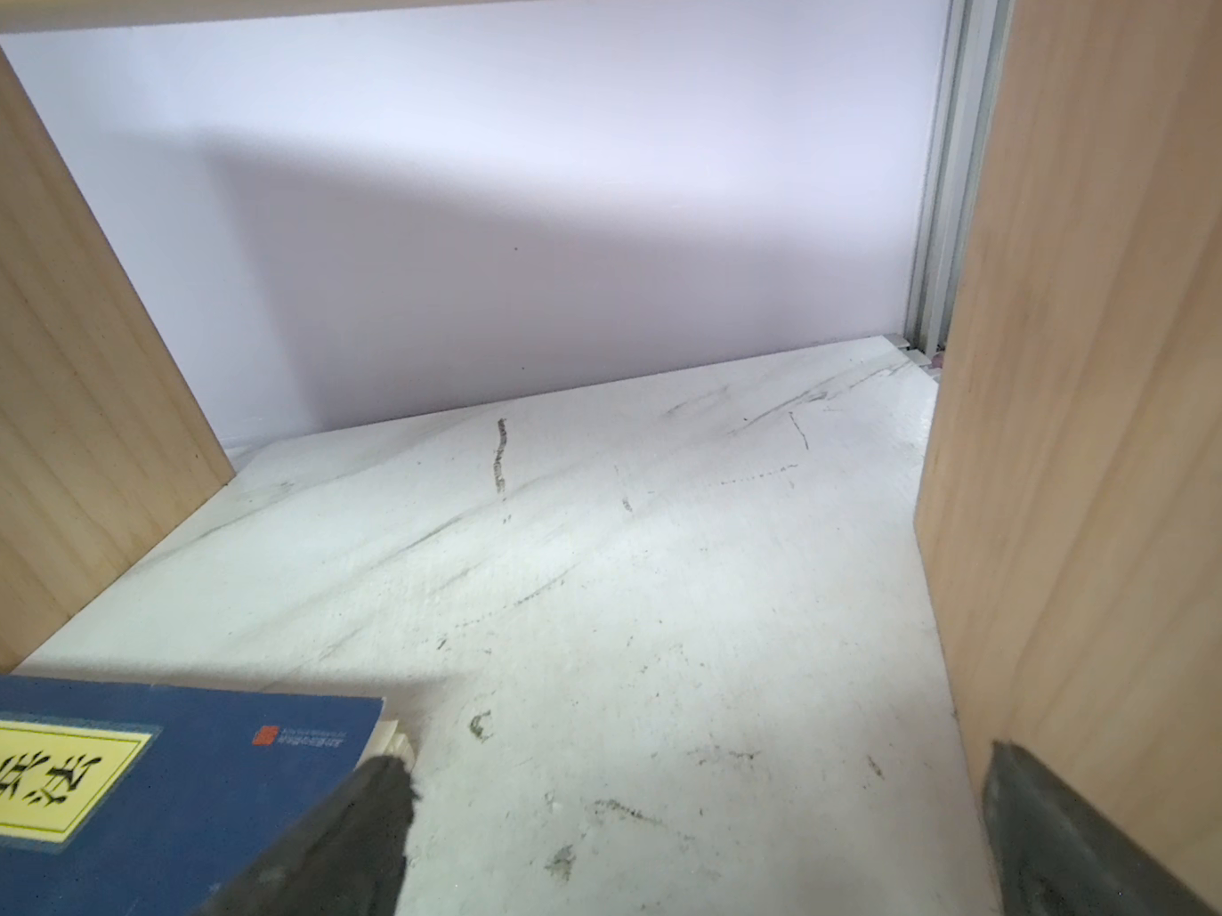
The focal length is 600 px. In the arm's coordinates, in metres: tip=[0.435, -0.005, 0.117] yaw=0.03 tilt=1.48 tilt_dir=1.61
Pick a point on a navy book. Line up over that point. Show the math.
Navy book: at (52, 812)
Where the gripper would land: below the image
Error right in the image ~ -0.189 m
Error up in the image ~ 0.044 m
Image right, in the arm's axes = (cos(yaw), sin(yaw)) = (cos(0.03), sin(0.03)) = (1.000, 0.030)
Image up, in the arm's axes = (-sin(yaw), cos(yaw)) = (-0.030, 1.000)
Move = error right * image right + error up * image up = -0.189 * (1.000, 0.030) + 0.044 * (-0.030, 1.000) = (-0.190, 0.038) m
New position = tip + move = (0.435, -0.005) + (-0.190, 0.038) = (0.245, 0.033) m
Length of the move = sqrt((-0.190)**2 + 0.038**2) = 0.194 m
Lined up to begin with (within 0.02 m)? 0.194 >= 0.02, so no
